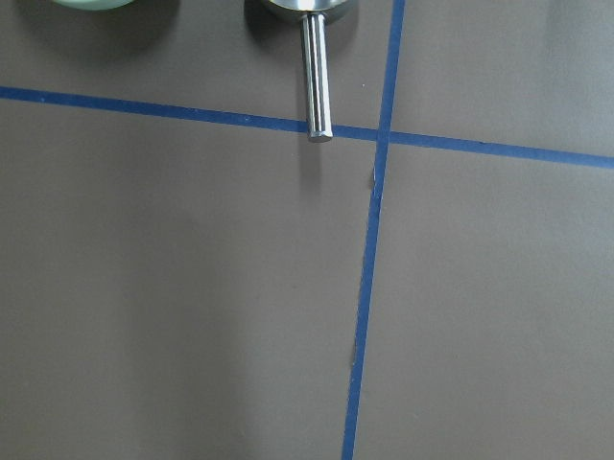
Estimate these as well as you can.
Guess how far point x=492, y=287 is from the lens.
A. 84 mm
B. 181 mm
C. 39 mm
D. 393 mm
D.
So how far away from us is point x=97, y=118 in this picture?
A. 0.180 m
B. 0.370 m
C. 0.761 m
B.
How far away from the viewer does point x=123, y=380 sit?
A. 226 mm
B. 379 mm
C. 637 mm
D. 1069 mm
B.
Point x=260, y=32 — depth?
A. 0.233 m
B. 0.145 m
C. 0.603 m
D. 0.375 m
D.
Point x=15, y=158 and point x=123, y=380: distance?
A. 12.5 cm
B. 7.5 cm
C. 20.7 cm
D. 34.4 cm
C.
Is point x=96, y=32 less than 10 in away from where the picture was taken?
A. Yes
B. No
B.
